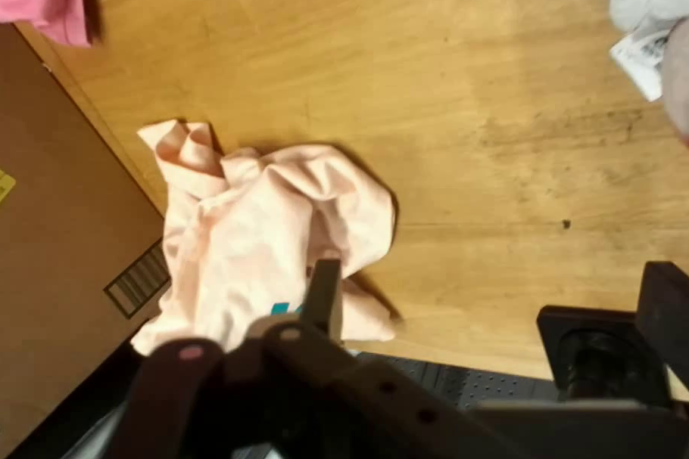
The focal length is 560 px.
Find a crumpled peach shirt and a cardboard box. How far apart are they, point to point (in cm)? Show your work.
Crumpled peach shirt: at (264, 231), depth ≈ 36.6 cm
Cardboard box: at (29, 231), depth ≈ 44.4 cm
Gap in the image plane ≈ 20.6 cm
Depth gap = 44.4 - 36.6 = 7.8 cm
Straight-line distance = √(gap in the image plane² + depth gap²) = √(20.6² + 7.8²) = 22.0 cm
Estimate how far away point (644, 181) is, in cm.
28.7
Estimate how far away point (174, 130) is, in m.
0.42
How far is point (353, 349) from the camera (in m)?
0.53
